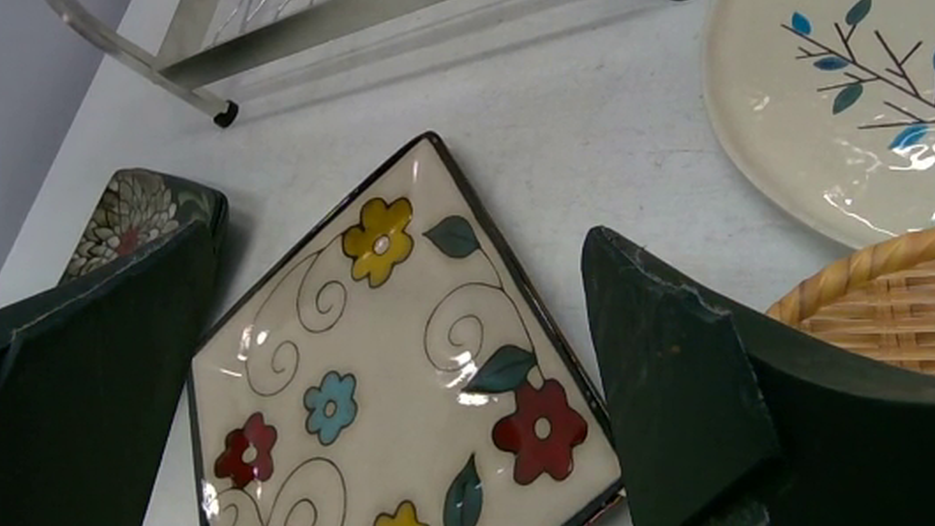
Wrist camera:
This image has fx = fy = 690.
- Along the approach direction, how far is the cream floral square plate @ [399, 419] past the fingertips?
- 1.0 in
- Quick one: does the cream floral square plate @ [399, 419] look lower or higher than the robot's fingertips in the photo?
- lower
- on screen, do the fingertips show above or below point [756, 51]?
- below
